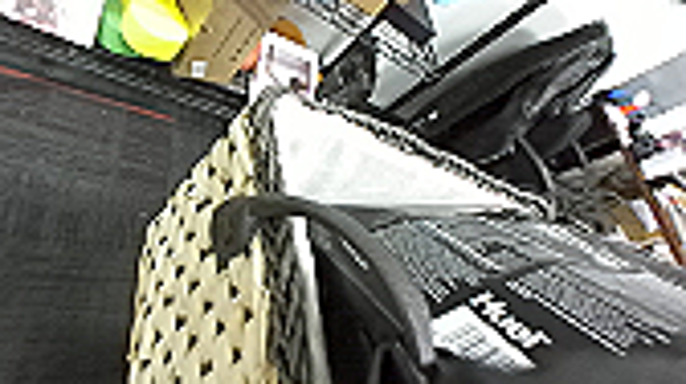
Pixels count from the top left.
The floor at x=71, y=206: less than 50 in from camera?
Yes.
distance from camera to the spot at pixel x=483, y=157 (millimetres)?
1167 mm.
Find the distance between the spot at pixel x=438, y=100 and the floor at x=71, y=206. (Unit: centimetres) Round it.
108 cm.
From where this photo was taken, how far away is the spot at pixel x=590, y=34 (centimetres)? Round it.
98 cm.
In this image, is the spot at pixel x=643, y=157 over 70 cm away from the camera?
Yes.
